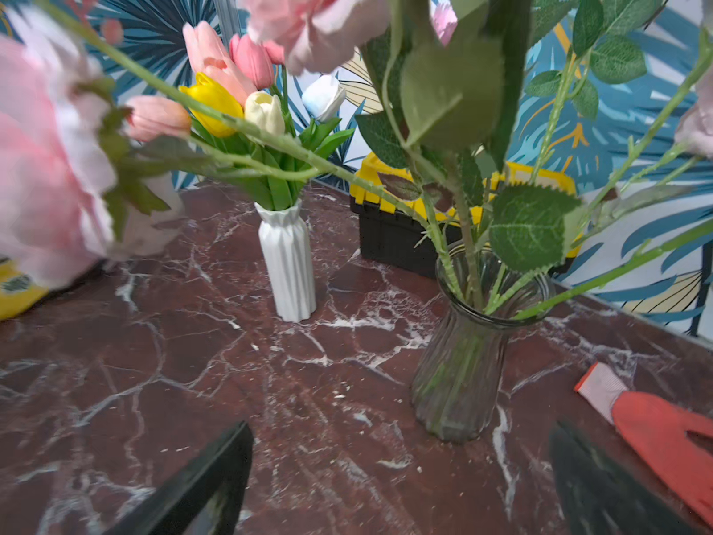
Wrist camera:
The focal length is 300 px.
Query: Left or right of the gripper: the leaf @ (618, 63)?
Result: right
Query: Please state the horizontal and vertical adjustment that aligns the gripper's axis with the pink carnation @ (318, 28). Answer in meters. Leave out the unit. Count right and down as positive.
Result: -0.029, -0.109
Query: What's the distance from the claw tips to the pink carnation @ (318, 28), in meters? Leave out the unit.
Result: 0.131
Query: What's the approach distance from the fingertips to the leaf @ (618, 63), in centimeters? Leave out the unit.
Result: 22.5
